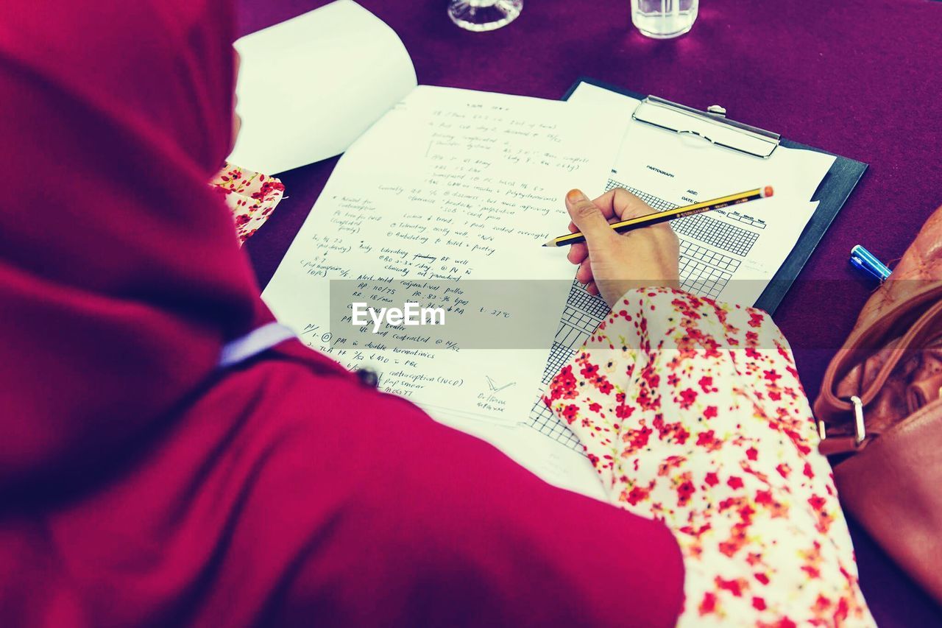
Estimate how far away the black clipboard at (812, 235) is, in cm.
69.7
